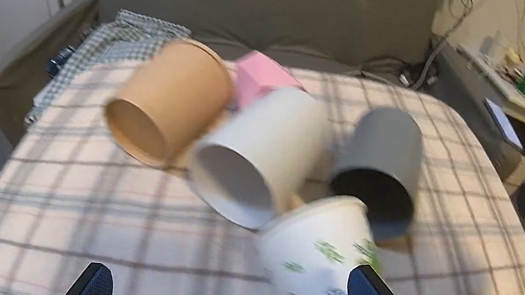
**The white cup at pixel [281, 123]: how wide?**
6.4 centimetres

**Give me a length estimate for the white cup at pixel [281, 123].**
11.6 centimetres

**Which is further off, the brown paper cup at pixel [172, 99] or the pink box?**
The pink box

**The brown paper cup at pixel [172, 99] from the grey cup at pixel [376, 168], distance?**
14.9 centimetres

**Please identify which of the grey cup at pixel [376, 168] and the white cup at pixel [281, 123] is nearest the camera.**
The grey cup

